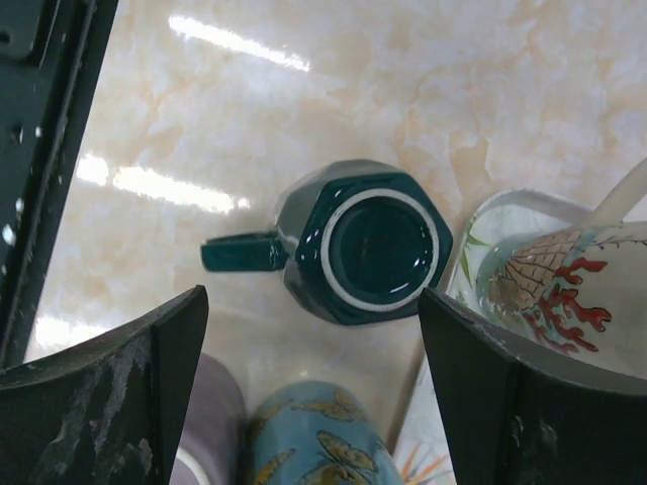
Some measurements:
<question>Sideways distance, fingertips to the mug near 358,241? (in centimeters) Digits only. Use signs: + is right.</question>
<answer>1.7</answer>
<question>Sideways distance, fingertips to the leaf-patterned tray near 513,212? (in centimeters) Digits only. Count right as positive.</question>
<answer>13.6</answer>
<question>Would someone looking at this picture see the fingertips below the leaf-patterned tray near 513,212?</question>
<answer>yes</answer>
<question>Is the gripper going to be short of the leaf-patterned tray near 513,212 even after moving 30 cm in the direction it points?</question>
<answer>no</answer>
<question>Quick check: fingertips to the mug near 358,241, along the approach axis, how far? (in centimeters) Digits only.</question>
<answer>1.7</answer>
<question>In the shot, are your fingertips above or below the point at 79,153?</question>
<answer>below</answer>
